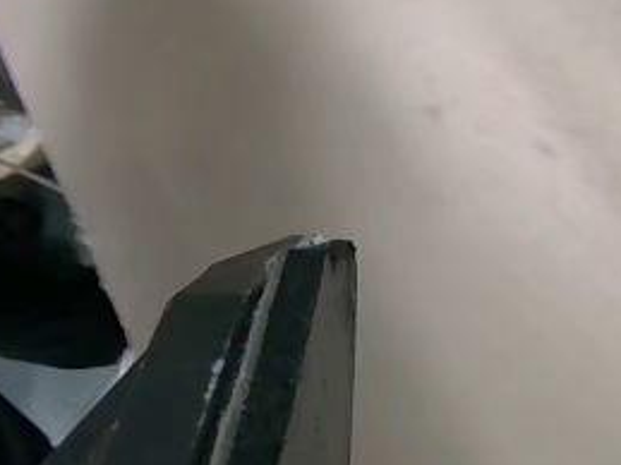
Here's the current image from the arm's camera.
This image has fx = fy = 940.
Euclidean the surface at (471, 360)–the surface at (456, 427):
1.2 centimetres
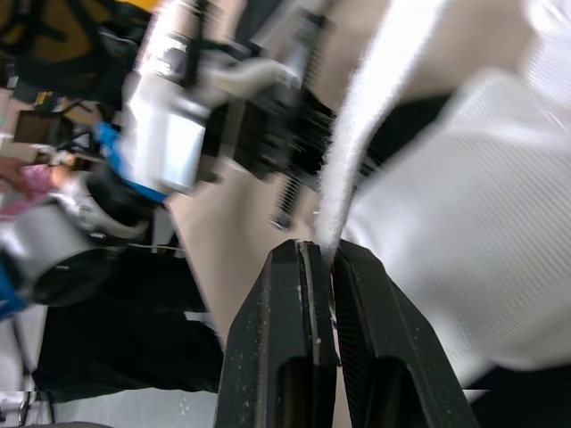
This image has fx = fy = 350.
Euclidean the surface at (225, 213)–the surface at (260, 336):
24.7 centimetres
